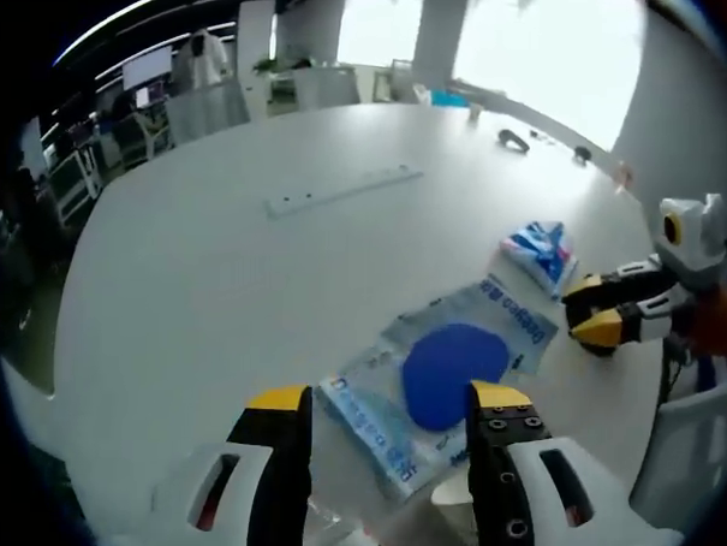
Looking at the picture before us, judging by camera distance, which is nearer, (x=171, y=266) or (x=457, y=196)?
(x=171, y=266)

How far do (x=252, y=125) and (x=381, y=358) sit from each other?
79.1 centimetres

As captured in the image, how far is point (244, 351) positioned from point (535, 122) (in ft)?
8.353

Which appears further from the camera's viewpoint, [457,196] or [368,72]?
[368,72]

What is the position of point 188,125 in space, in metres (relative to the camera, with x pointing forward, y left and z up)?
(0.876, 0.879, 0.724)

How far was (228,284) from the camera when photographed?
0.247 m

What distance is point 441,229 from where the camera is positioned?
1.083 feet

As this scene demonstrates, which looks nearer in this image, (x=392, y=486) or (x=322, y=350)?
(x=392, y=486)

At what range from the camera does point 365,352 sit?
19.4 centimetres

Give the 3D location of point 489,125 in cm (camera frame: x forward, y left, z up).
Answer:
(91.9, -56.1, 68.0)

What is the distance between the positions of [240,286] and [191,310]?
0.062m

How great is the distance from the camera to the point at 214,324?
214 millimetres

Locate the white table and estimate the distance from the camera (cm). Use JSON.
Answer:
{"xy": [213, 284], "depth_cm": 24.5}

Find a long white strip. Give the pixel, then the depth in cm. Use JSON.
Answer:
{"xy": [345, 190], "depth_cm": 37.9}

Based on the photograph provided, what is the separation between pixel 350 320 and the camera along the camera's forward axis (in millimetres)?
229

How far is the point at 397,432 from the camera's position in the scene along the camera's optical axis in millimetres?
155

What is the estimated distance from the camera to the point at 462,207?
0.375 m

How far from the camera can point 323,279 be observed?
10.21 inches

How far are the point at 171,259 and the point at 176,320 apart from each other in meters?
0.105
